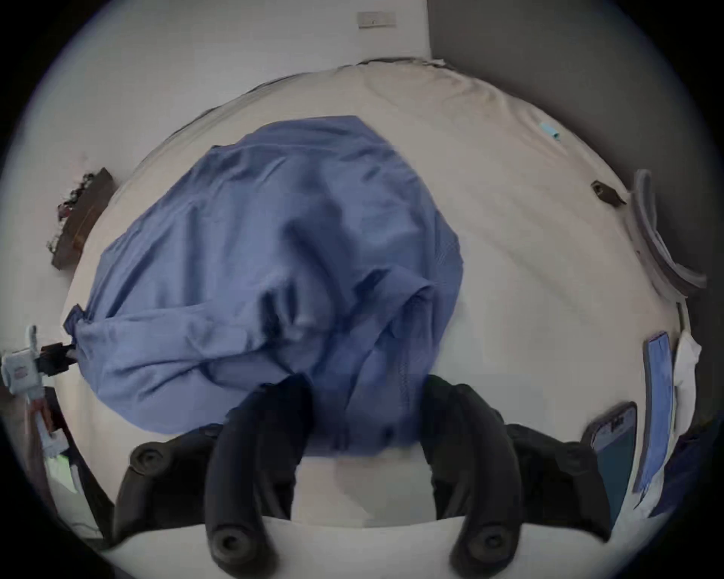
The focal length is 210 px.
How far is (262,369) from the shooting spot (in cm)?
15.7

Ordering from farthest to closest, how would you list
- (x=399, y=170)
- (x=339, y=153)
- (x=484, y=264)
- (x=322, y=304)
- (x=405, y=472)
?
(x=339, y=153), (x=399, y=170), (x=322, y=304), (x=484, y=264), (x=405, y=472)

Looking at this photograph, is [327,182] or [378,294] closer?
[378,294]

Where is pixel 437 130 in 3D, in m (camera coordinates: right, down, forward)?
(0.094, -0.198, 0.208)

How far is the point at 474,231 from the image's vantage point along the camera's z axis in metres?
0.137

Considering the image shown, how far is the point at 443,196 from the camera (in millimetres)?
154

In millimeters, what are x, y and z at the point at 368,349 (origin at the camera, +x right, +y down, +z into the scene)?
(5, 43, 150)

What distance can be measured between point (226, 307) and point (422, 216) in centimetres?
20.6

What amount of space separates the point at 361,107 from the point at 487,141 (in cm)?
20.9

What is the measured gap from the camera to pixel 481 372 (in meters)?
0.099

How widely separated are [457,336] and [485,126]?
30.1 cm

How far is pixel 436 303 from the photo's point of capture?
0.157m

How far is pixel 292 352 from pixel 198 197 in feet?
0.960

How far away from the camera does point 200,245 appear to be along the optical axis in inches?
8.76

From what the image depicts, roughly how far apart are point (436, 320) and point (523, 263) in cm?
7.7

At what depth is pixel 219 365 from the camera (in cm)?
15.9

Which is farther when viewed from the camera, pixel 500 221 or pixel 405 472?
pixel 500 221

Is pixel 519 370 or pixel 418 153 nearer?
pixel 519 370

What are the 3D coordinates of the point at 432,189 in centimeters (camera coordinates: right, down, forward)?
(5.9, -8.3, 15.9)

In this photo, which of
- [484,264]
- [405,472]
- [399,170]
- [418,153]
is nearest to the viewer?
[405,472]

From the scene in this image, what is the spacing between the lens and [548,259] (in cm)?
12.0

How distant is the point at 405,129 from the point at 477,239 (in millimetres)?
185

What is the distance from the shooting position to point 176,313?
172 mm
